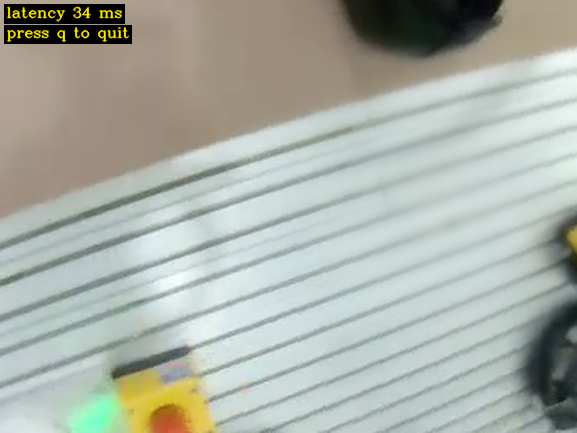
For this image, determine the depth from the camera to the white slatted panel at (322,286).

58.5 cm from the camera.

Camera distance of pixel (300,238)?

Roughly 56.5 cm from the viewpoint.

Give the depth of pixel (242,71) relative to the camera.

It's 37.2 cm away.

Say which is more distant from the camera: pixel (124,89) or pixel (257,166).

pixel (257,166)

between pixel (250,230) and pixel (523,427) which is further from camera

Pixel (523,427), by depth.

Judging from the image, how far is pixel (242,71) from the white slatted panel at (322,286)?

Roughly 27.0 cm.

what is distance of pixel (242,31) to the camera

Roughly 36.6 cm.

